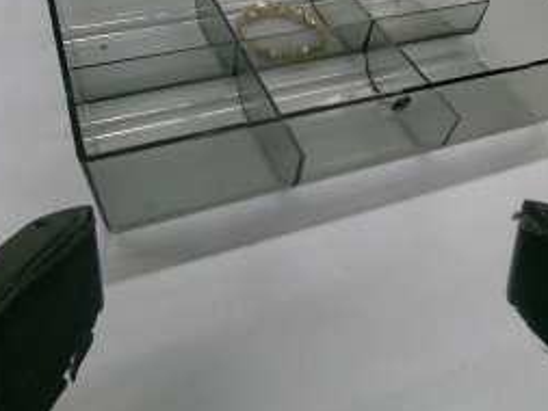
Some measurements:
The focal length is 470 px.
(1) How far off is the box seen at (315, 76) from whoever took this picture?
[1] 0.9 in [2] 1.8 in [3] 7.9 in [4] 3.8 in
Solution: 3
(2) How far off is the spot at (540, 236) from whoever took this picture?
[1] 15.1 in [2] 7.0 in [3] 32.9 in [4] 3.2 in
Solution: 4
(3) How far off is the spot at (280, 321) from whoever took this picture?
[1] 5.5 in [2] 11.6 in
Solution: 1
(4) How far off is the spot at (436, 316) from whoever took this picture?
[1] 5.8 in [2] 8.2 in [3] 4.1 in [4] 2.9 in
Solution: 1
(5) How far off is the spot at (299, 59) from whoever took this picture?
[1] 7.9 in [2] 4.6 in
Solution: 1
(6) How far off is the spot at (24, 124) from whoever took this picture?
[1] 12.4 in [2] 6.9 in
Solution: 2
